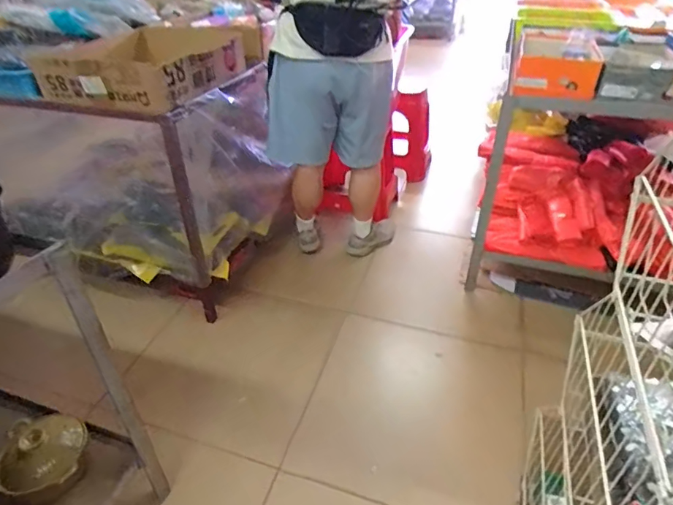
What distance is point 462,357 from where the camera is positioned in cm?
146.8

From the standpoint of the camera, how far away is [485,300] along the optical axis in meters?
1.710

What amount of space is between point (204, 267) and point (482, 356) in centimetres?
98.0

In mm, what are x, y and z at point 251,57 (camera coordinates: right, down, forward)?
(-312, -717, 1593)

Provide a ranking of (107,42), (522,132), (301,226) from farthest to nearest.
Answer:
(522,132) > (301,226) > (107,42)

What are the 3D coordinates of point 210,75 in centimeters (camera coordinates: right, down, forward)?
(-38.9, -54.4, 133.4)

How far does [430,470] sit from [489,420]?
22.9 centimetres

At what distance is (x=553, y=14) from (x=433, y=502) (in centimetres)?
177.1

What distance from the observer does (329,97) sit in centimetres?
142.1

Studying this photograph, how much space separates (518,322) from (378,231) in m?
0.676

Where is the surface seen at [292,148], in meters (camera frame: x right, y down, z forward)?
(-0.163, -0.386, 1.623)

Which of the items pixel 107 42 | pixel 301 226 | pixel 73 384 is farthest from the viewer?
pixel 301 226

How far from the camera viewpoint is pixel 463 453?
126.8 cm

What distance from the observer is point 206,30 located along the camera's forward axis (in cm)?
168.7

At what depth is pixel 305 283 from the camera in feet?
6.180

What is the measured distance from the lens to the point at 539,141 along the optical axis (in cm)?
202.5

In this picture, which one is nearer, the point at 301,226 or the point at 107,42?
the point at 107,42

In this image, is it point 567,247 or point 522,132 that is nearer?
point 567,247

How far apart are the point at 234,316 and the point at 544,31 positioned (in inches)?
60.94

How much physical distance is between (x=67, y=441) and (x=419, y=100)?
6.397ft

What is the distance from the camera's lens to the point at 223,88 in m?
1.427

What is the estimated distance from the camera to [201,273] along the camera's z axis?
153.2cm

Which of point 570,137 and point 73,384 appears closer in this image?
point 73,384
